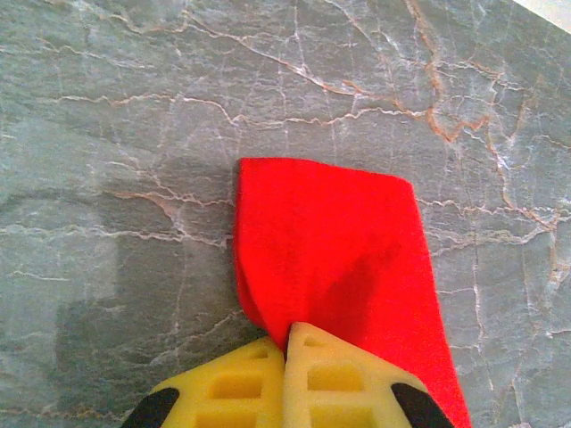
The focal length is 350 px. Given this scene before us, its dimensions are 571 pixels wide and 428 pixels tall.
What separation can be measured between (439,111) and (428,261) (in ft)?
0.16

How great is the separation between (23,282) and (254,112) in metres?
0.07

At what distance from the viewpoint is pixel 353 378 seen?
0.07 meters

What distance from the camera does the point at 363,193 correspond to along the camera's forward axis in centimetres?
10.0

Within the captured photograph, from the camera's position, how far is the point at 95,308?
8.4 centimetres

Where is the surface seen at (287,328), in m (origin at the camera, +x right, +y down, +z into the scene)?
(0.002, 0.028, 0.088)

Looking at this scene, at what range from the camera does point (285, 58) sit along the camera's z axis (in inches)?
3.77

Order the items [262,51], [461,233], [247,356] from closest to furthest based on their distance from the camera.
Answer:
[247,356]
[262,51]
[461,233]

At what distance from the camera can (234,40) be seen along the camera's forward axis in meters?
0.09

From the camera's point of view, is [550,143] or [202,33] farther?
[550,143]

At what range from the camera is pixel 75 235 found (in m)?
0.08

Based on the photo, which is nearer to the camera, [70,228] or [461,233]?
[70,228]

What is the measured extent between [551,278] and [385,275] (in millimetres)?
75

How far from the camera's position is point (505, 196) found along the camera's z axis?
120 millimetres

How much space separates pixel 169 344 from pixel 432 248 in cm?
8.3

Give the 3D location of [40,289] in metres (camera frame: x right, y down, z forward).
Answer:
(-0.056, 0.017, 0.080)

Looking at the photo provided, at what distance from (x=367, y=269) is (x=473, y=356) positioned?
0.185 feet

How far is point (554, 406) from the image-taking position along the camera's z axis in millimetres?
130

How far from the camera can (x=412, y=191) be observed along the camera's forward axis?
0.354ft

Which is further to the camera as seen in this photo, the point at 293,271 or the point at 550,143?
the point at 550,143

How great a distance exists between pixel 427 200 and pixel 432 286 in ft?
0.09

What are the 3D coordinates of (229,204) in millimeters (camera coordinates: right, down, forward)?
(-14, -3, 93)

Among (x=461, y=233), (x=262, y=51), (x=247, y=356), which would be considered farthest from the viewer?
(x=461, y=233)
